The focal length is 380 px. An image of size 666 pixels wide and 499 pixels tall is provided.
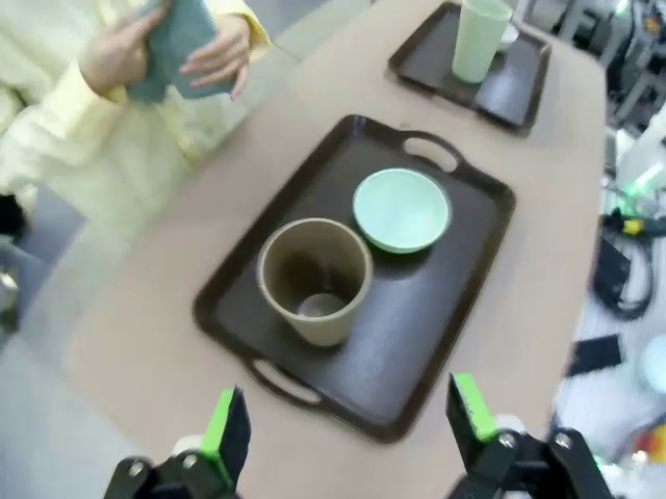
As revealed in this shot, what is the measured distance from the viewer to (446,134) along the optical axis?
0.573 meters

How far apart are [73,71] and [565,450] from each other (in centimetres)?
48.3

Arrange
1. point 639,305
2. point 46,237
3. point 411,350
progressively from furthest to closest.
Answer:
point 46,237 > point 639,305 > point 411,350

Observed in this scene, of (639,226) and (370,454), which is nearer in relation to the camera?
(370,454)

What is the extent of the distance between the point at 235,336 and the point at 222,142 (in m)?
0.312

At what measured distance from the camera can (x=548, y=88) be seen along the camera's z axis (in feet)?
2.117

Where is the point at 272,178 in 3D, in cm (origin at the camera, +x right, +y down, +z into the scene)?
(-8.7, -11.3, 53.4)

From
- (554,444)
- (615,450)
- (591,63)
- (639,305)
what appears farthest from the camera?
(591,63)

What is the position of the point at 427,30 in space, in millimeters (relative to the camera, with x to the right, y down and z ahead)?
(206, -489, 700)

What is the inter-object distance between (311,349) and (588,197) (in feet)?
1.665

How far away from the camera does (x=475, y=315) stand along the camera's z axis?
1.458 feet

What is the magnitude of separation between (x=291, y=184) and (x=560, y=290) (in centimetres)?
40.0

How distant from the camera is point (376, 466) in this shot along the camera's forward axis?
371mm

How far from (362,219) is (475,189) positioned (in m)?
0.196

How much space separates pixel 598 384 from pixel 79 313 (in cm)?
175.3

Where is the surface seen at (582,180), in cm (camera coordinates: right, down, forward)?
(42.9, -13.0, 54.0)

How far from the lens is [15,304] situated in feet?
4.432

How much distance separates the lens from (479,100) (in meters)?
0.608

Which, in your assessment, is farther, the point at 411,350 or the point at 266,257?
the point at 411,350

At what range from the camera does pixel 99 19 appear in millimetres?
332

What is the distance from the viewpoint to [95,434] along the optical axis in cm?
114.3

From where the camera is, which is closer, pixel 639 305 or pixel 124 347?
pixel 124 347

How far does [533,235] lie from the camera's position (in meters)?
0.494
